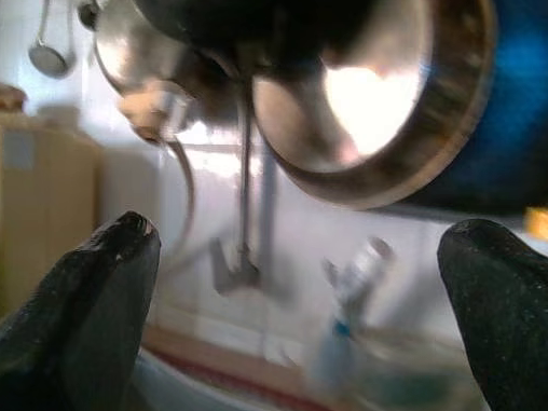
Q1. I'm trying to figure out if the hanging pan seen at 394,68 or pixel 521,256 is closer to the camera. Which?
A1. pixel 521,256

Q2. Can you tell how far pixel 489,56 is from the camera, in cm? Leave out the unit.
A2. 35.8

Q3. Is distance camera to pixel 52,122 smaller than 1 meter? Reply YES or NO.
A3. YES

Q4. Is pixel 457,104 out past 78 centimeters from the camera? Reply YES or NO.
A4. NO

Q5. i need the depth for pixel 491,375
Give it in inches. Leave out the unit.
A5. 3.1

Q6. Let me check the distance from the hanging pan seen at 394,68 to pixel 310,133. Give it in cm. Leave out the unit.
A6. 10.5

